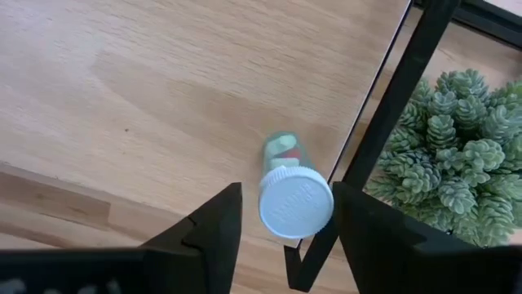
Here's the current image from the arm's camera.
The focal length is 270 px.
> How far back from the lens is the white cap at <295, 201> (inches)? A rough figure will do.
About 4 inches.
